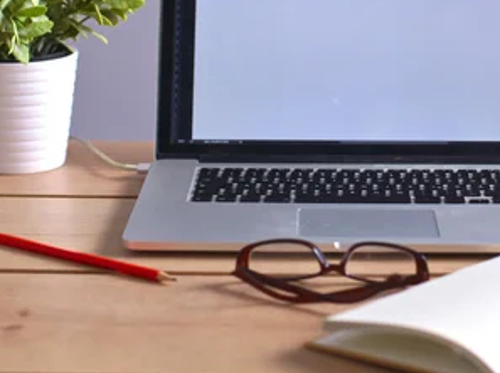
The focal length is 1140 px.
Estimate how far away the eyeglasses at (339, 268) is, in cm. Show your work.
Endpoints: (232, 270), (430, 270)
Real size ≈ 15.9 cm
Size in pixels = 430 − 232 = 198 px
Depth = focal length × real size / size in pixels = 1140 × 15.9 / 198 = 91.5 cm
